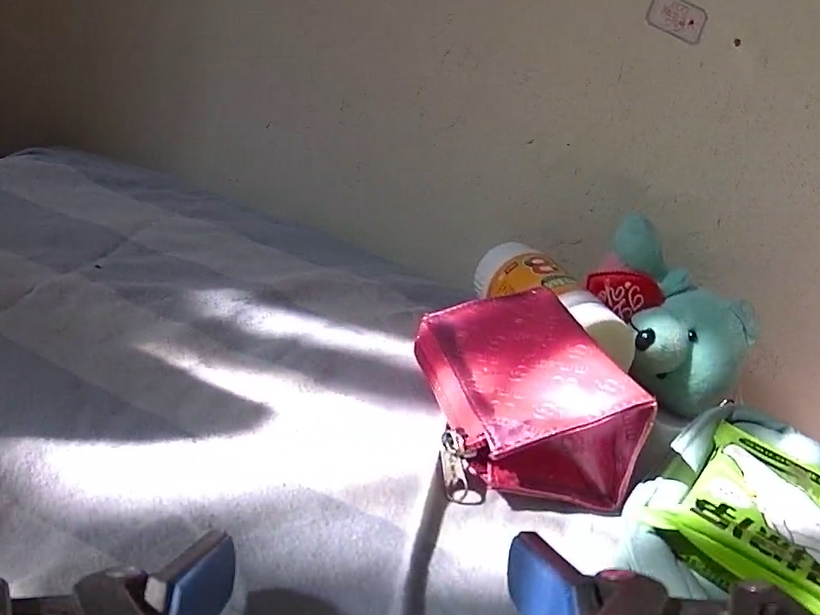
Input: To crop the teal teddy bear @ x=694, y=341 out of this picture while leaving the red pouch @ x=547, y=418 in, which edge, right or left, should the crop come from?
Output: right
Input: Counting pixel columns from the left edge, does the red pouch sit in a higher-numbered column than the teal teddy bear?
Output: no
